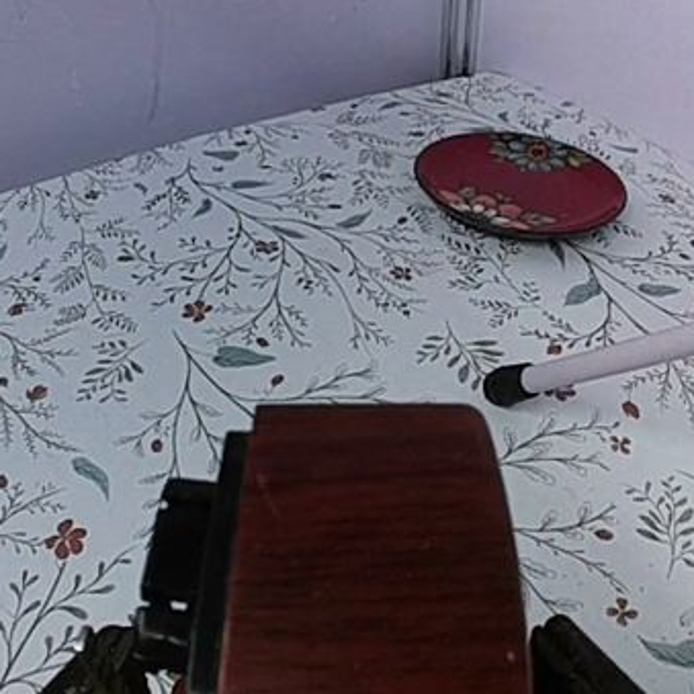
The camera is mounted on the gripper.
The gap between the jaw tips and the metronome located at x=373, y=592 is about 50 mm.
